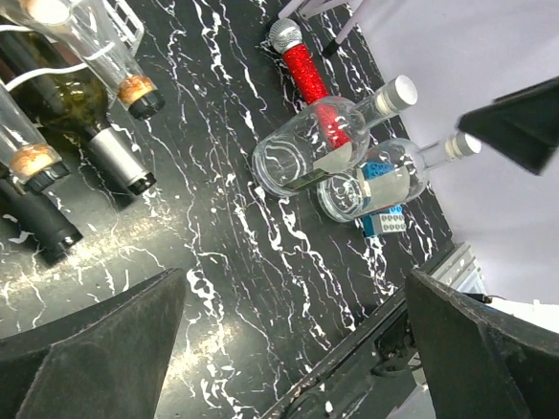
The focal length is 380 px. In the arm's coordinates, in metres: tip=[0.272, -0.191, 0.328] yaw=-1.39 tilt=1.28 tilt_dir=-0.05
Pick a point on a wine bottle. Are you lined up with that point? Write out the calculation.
Wine bottle: pixel (67, 102)
Spot straight below the gripper: (110, 325)
Offset right in the image: about -0.084 m
Offset up in the image: about 0.181 m
Image right, in the arm's axes = (cos(yaw), sin(yaw)) = (cos(-1.39), sin(-1.39)) = (0.180, -0.984)
Image up, in the arm's axes = (-sin(yaw), cos(yaw)) = (0.984, 0.180)
Move = offset right * image right + offset up * image up = -0.084 * (0.180, -0.984) + 0.181 * (0.984, 0.180) = (0.163, 0.115) m
New position = tip + move = (0.272, -0.191) + (0.163, 0.115) = (0.435, -0.076) m
Length of the move = sqrt(0.163^2 + 0.115^2) = 0.199 m
Lined up (within 0.02 m)? 0.199 >= 0.02, so no
